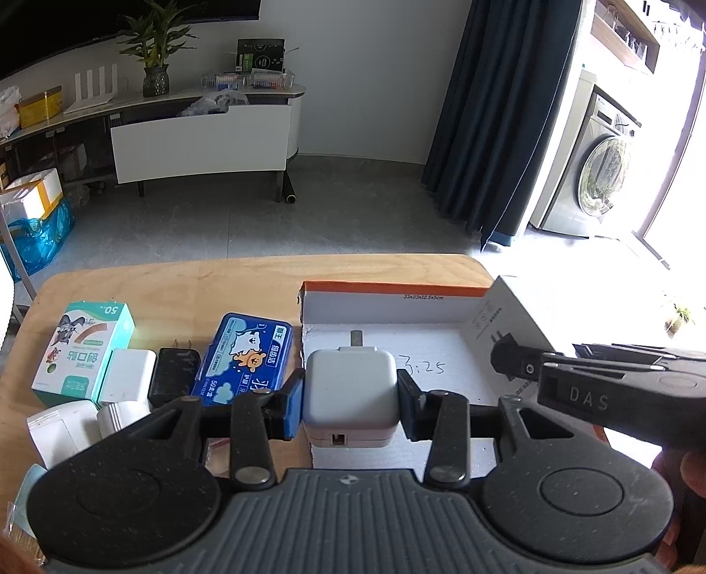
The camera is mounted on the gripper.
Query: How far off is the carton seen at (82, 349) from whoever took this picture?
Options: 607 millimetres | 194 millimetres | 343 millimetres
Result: 194 millimetres
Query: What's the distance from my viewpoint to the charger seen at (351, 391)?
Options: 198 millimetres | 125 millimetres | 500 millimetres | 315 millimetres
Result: 125 millimetres
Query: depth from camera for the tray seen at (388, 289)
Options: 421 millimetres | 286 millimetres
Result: 286 millimetres
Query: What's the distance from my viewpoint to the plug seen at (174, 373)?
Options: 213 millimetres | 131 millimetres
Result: 213 millimetres
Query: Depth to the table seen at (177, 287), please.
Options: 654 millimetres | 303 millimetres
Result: 303 millimetres
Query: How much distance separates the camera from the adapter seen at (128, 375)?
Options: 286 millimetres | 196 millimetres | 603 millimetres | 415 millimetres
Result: 196 millimetres
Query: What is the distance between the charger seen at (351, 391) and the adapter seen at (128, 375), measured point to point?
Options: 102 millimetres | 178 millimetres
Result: 178 millimetres
